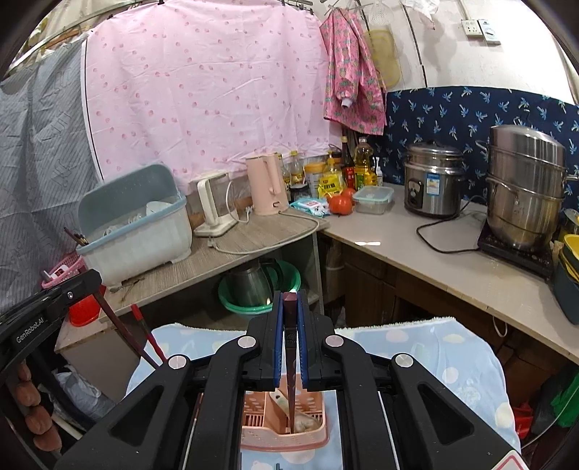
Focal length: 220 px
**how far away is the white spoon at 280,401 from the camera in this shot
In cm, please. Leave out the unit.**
21.8

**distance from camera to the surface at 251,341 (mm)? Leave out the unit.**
74

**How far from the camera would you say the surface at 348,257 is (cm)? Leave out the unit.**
89.9

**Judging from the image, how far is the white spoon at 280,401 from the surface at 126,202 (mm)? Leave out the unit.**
815

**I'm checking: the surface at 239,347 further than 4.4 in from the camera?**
no

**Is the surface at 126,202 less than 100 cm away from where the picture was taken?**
yes

